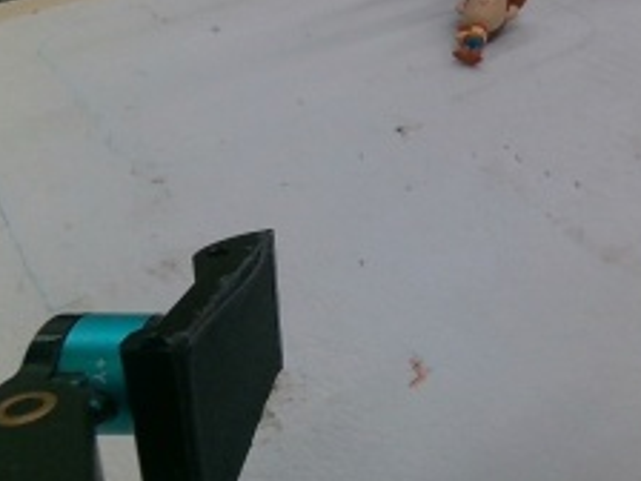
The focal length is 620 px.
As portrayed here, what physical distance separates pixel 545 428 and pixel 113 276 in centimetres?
16.7

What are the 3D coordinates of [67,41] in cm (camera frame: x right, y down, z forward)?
(-14.7, -11.7, 39.2)

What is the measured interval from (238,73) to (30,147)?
0.357ft

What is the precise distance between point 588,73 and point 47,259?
27.8 cm

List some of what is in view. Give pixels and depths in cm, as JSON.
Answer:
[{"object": "keychain", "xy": [482, 7], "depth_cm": 34.3}]

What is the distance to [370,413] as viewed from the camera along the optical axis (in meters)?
0.195

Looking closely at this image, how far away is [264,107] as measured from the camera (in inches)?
12.75

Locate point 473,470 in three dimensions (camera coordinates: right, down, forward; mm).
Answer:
(45, 68, 178)

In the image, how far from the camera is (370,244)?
24.8 cm

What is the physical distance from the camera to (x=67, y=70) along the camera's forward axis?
36.8cm

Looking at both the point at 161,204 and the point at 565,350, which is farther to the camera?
the point at 161,204

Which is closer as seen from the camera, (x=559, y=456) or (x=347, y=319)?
(x=559, y=456)

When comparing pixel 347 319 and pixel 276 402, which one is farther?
pixel 347 319

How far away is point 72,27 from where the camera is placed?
40.6 centimetres

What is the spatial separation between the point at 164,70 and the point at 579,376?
0.895ft

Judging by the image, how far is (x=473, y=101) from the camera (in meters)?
0.313

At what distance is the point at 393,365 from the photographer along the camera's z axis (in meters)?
0.207

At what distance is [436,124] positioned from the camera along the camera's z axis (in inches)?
11.85
